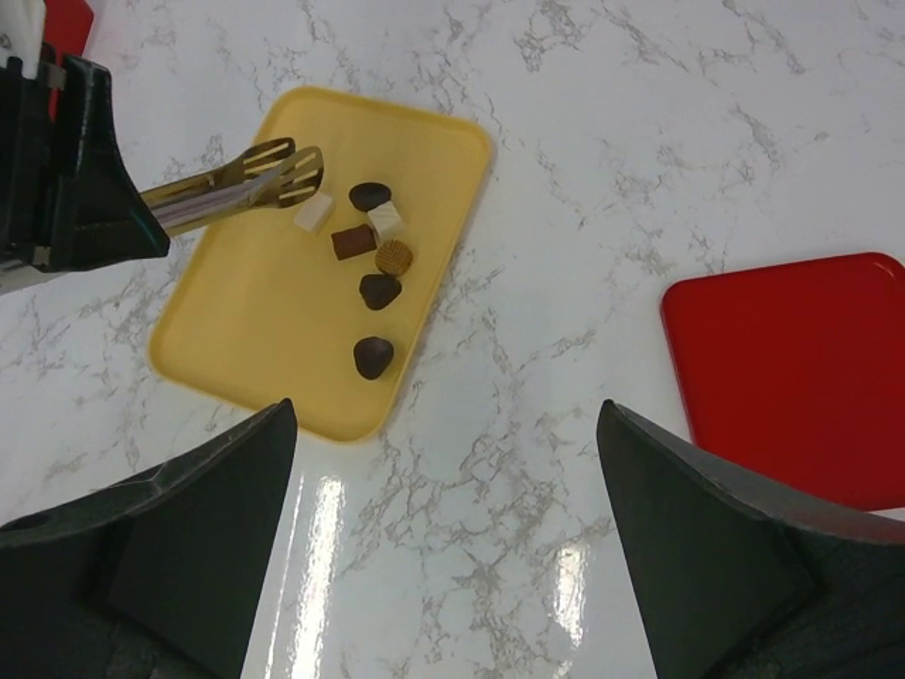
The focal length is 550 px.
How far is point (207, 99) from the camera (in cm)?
55.7
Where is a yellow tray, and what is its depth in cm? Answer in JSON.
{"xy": [262, 324], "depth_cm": 46.8}
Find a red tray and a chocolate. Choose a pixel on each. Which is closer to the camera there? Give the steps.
Red tray: at (789, 350), depth ≈ 40.9 cm
Chocolate: at (357, 241), depth ≈ 47.2 cm
Depths: 40.9 < 47.2
Answer: red tray
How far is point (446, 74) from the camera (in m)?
0.53
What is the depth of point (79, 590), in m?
0.06
